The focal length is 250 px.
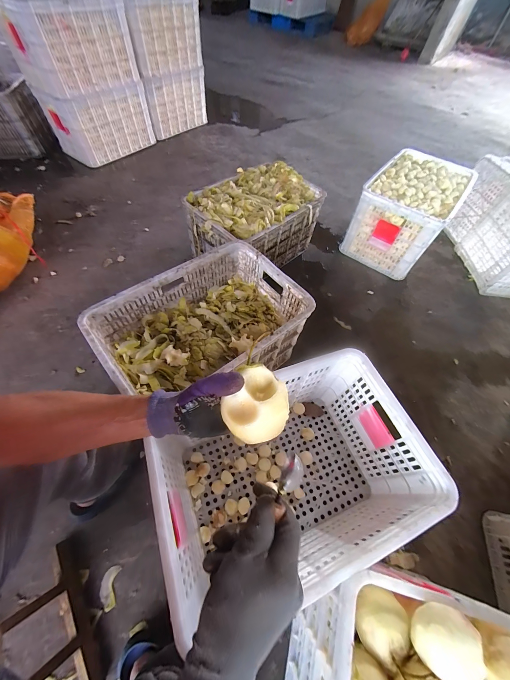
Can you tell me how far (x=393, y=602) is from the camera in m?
0.396

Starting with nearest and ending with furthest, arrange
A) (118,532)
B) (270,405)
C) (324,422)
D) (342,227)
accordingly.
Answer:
(270,405) → (118,532) → (324,422) → (342,227)

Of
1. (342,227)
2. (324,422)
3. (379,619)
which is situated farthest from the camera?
(342,227)

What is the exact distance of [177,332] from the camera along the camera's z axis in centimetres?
75.8

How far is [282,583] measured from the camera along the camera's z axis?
0.629 ft

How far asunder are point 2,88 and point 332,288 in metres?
2.084

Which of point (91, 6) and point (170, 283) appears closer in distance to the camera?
point (170, 283)

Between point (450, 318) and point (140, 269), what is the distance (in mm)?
1359

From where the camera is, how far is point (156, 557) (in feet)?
2.008

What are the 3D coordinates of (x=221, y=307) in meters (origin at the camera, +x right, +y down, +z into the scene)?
(-0.112, -0.109, 0.820)

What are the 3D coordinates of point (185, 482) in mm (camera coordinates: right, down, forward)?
(-186, 381, 665)

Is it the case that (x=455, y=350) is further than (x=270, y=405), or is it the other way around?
(x=455, y=350)

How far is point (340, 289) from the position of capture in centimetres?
111.8

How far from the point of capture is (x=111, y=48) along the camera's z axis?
4.025ft

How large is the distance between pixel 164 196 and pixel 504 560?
1.911m

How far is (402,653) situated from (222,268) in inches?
35.61

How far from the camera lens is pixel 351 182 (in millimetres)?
1682

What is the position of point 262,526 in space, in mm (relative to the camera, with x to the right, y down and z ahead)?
(6, 160, 214)

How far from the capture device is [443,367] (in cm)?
96.4

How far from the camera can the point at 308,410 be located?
82.2 cm

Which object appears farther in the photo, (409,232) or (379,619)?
(409,232)

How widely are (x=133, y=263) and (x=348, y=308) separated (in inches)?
38.11

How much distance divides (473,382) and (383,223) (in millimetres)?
712
